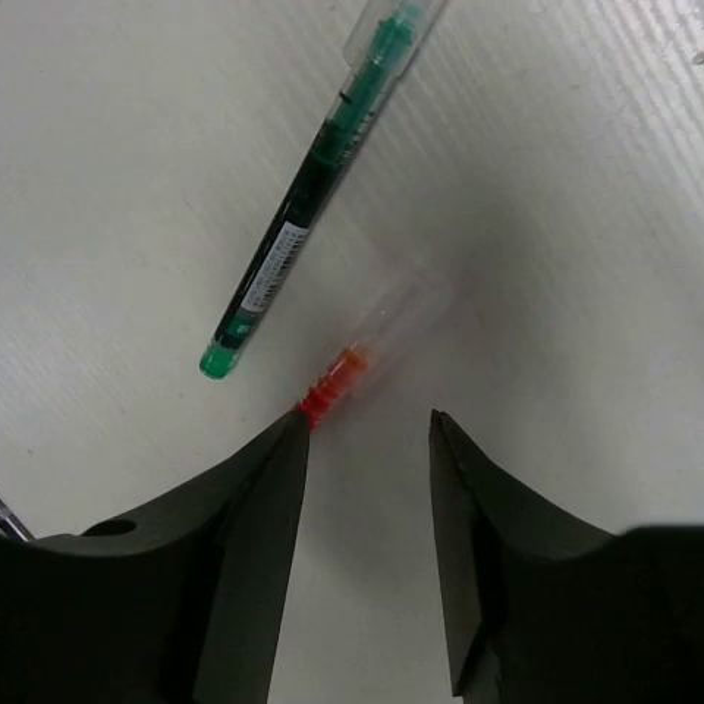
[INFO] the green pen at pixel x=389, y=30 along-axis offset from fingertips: 2 in
